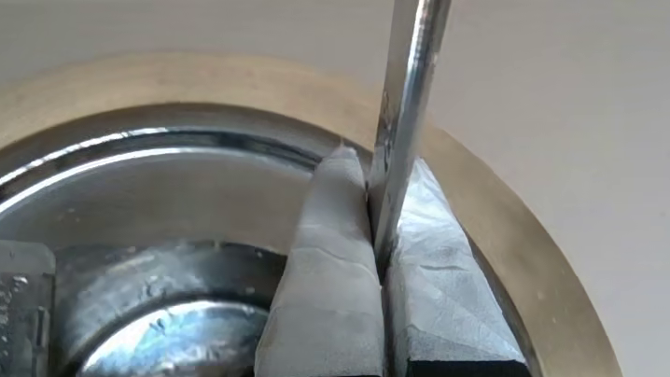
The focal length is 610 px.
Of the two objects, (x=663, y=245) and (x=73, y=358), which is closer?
(x=73, y=358)

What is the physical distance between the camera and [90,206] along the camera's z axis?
0.22 m

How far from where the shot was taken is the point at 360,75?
277 millimetres

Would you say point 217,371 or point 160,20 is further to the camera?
point 160,20

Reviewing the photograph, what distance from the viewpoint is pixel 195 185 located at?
0.23 m

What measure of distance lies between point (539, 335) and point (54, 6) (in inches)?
9.63

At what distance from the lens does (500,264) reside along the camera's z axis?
0.780 ft

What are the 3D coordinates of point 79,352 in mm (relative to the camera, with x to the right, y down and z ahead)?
(-86, 55, 199)

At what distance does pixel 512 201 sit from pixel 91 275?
16.7cm

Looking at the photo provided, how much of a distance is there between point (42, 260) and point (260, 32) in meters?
0.14

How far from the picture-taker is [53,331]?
0.20 m

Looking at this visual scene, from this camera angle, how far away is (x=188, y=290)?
8.45 inches

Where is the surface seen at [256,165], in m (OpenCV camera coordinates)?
(-0.031, -0.009, 0.240)

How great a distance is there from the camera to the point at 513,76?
0.953 feet

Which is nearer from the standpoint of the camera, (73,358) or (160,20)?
(73,358)

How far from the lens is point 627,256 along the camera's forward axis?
0.845 feet

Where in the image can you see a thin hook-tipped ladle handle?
[421,25]

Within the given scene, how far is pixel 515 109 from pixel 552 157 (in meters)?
0.03
